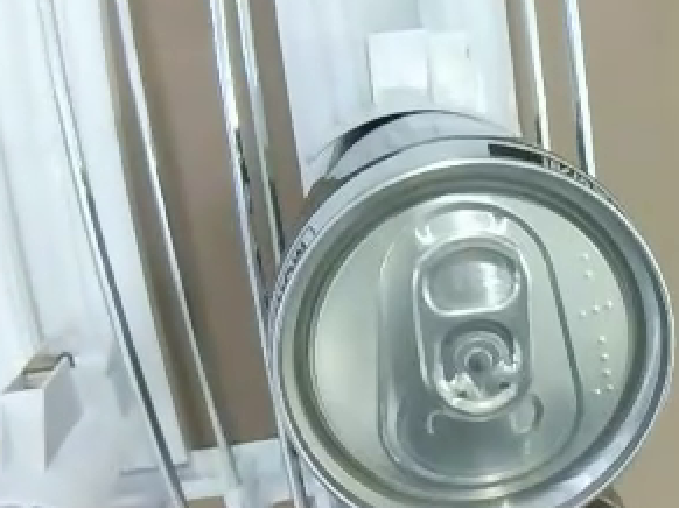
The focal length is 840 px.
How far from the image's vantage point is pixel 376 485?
0.115m

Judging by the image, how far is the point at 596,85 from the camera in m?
0.245

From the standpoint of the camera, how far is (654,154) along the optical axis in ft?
0.815

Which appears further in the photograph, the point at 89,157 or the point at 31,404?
the point at 89,157

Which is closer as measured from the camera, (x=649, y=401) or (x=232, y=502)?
(x=649, y=401)

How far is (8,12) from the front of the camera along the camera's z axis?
0.241m

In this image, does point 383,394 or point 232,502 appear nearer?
point 383,394

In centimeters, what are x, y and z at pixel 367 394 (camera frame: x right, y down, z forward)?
(0.4, 1.9, 11.2)

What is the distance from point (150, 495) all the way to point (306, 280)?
18.8 centimetres

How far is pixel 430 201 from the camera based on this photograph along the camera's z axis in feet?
0.351

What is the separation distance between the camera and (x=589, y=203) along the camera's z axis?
105 millimetres

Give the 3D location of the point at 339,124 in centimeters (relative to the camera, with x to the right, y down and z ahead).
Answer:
(-0.1, -3.8, 24.6)

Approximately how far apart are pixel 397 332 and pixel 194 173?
155mm

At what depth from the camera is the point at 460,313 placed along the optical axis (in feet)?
0.358

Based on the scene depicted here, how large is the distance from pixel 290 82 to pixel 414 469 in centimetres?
15.6

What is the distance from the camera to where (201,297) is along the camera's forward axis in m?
0.260

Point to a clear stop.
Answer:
[43, 427]

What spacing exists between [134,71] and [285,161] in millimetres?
54
